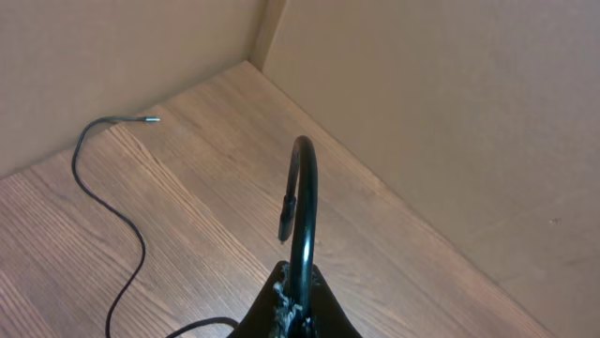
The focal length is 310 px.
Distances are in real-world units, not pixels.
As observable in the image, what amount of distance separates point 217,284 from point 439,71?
0.564m

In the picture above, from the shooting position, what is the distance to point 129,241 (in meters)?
0.527

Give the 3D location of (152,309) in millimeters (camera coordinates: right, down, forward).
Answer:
(-240, 226, 489)

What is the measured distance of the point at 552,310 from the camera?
699 millimetres

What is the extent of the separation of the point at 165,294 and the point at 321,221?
33.4cm

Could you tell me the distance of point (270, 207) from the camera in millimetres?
652

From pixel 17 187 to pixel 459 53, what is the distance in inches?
31.25

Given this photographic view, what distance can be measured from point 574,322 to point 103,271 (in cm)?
97.4

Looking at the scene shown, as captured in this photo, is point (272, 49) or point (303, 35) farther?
point (272, 49)

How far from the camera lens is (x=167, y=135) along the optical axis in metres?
0.654

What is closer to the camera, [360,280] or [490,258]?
[360,280]

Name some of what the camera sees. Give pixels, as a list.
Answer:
- looped cable (307, 178)

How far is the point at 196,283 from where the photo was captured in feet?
1.738

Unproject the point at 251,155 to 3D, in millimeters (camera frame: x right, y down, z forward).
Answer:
(-113, -33, 703)

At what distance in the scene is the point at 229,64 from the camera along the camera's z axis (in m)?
0.827

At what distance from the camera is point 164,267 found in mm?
525

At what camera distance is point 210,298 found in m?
0.525

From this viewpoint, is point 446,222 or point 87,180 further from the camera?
point 446,222
